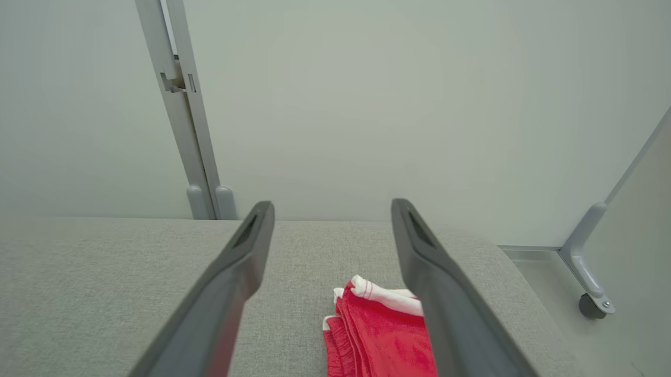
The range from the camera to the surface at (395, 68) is 56 cm.
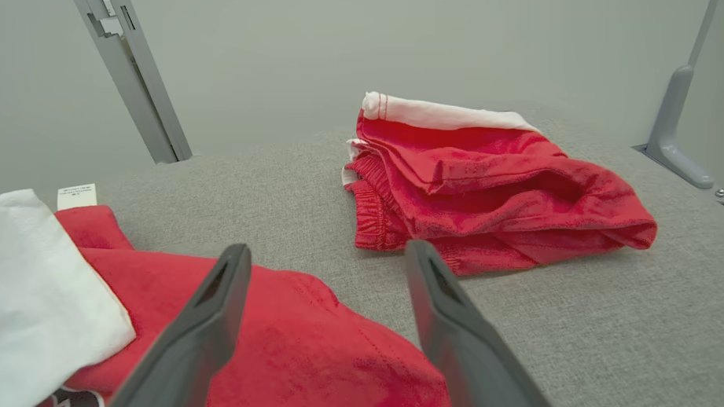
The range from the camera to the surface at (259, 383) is 16 cm.
